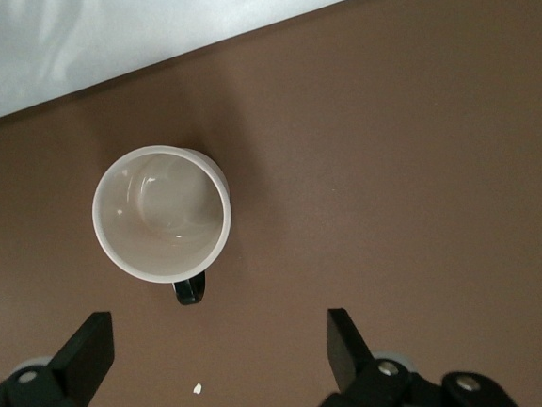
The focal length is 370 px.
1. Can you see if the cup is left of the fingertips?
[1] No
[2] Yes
[2]
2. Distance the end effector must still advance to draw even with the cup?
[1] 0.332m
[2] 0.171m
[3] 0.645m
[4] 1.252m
[2]
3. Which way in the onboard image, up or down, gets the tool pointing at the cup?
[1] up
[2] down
[1]
